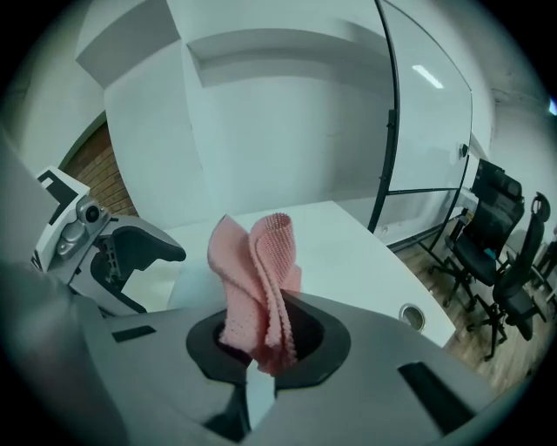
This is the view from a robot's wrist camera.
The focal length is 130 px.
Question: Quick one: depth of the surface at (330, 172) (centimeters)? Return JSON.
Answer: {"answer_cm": 68.5}

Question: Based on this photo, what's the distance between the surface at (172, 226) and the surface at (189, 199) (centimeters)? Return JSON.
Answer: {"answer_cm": 16.6}

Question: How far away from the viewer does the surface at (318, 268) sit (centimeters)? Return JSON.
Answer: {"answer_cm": 28.9}

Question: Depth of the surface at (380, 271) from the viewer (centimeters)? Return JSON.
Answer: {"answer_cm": 25.8}

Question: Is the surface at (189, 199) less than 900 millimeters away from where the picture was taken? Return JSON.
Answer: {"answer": true}

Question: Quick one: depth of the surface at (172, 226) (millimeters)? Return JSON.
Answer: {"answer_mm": 499}

